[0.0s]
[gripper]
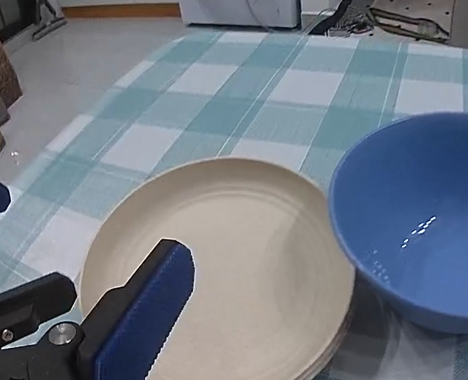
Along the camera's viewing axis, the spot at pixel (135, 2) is 2180 millimetres out.
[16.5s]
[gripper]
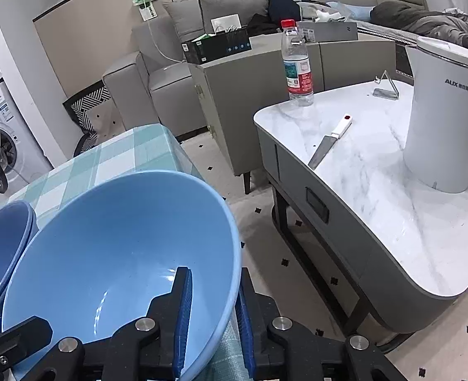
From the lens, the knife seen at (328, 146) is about 456 millimetres away.
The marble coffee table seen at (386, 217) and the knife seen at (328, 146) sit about 190 millimetres from each other.
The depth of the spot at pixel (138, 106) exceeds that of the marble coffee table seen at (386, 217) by 871 millimetres.
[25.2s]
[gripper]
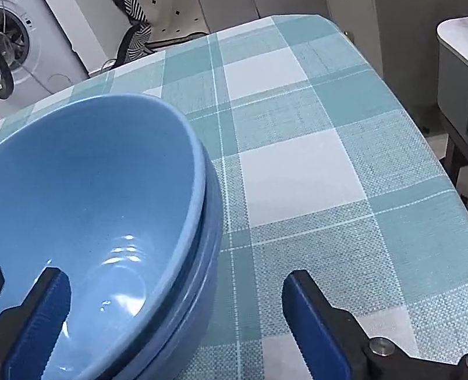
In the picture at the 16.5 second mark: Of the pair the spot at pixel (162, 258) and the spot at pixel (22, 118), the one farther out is the spot at pixel (22, 118).
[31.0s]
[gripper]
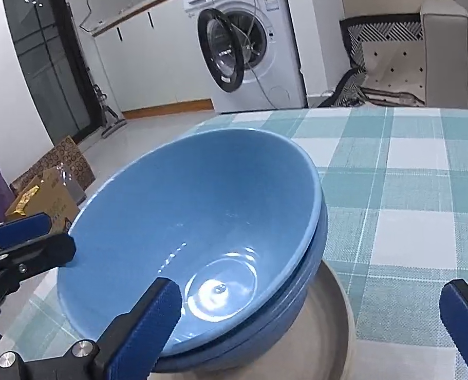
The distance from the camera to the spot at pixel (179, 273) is 233 millimetres.
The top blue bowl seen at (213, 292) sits 222 millimetres from the camera.
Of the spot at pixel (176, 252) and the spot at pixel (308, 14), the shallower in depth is the spot at pixel (176, 252).
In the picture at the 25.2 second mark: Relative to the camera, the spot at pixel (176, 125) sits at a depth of 144 millimetres.
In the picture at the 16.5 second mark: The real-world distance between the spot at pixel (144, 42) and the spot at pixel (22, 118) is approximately 980 millimetres.
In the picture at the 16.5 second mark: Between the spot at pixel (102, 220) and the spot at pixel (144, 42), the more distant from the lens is the spot at pixel (144, 42).
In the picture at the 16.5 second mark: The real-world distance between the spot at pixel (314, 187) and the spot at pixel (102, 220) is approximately 356 millimetres.
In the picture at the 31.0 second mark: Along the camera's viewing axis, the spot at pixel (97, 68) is 2440 millimetres out.
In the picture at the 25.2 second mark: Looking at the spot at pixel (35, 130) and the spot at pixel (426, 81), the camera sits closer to the spot at pixel (35, 130).
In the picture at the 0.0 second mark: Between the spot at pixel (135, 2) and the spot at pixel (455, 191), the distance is 2298 millimetres.
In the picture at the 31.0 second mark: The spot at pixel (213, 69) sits 1714 millimetres from the camera.
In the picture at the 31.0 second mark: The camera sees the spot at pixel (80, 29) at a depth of 2210 millimetres.
